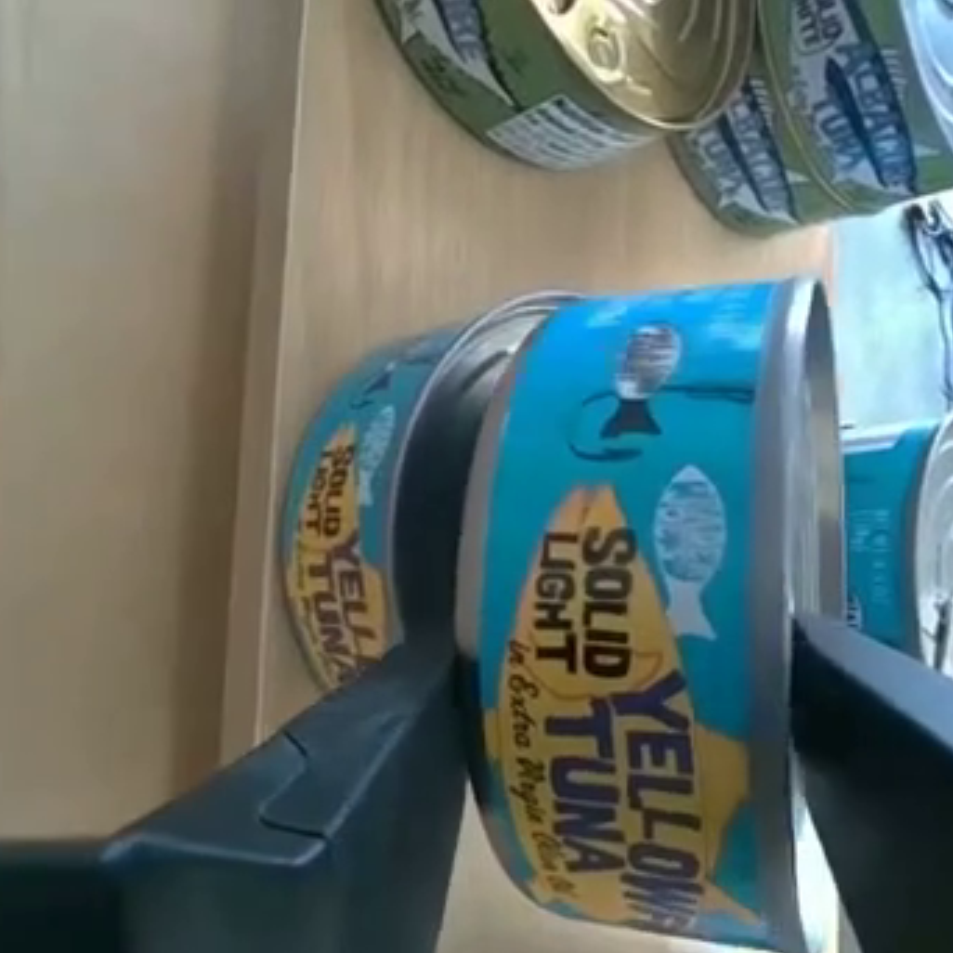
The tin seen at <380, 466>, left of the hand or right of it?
Left.
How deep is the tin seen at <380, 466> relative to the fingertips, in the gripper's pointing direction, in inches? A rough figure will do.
About 1 in.
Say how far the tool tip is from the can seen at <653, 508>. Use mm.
About 28 mm.
